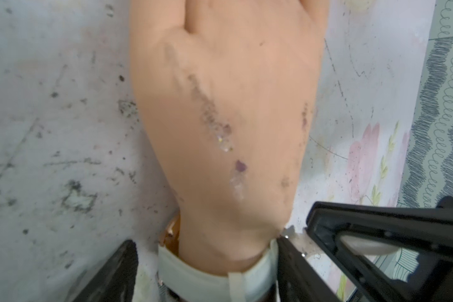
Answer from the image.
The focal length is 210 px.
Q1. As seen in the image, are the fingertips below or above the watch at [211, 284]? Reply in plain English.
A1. In the image, the fingertips are above the watch at [211, 284].

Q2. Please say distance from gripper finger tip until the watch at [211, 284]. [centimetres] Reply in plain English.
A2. 1.8 cm from the fingertips.

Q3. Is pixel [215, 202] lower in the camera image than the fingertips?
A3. No.

